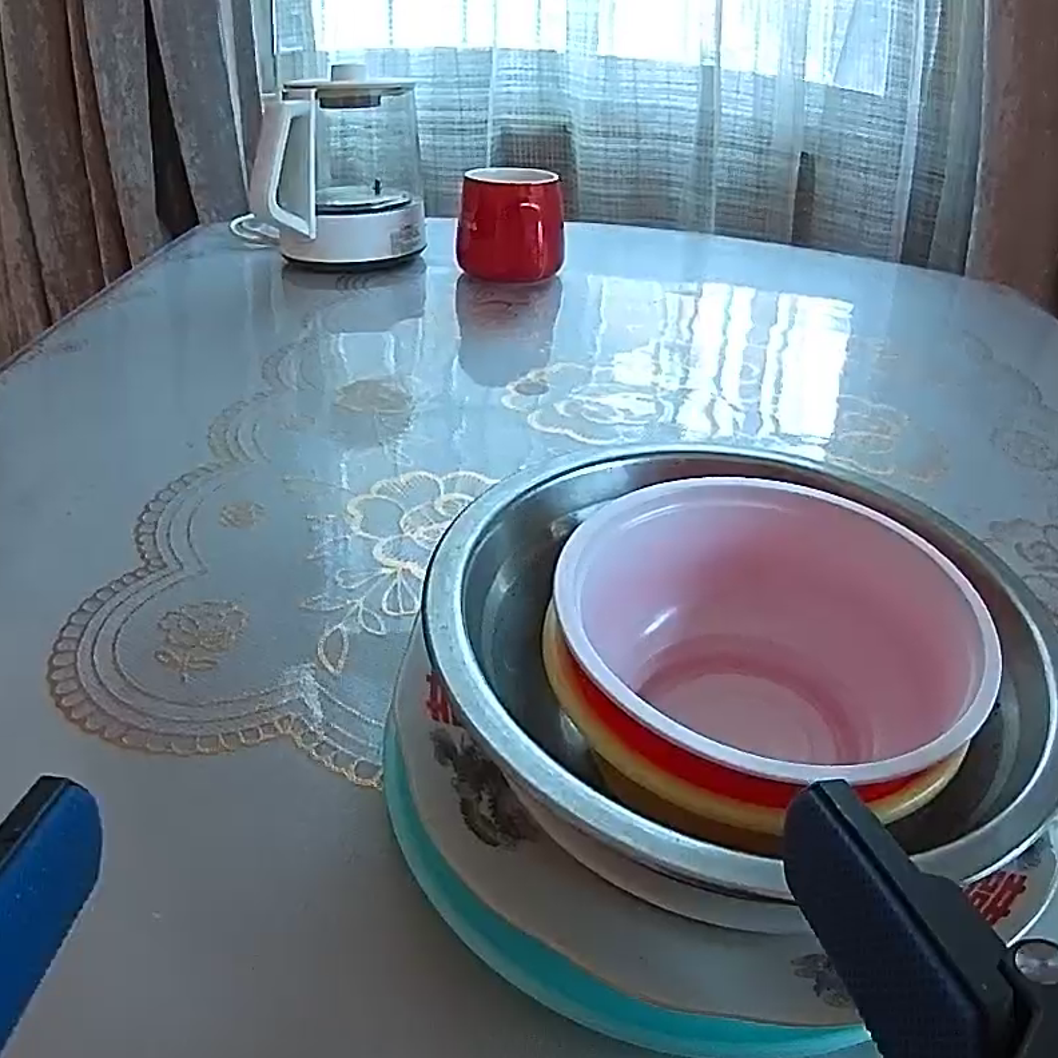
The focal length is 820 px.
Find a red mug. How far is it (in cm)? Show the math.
Position in the image: (509, 237)
Edges: (458, 225), (563, 225)
Size in pixels = 563 - 458 = 105 px
Physical size ~ 8.4 cm
Distance from the camera = focal length * physical size / size in pixels = 820 * 8.4 / 105 = 65.6 cm
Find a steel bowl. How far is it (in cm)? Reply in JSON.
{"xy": [486, 587], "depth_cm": 21.1}
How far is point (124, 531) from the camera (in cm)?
34.9
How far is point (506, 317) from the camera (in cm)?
58.1
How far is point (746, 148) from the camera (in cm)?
100.7
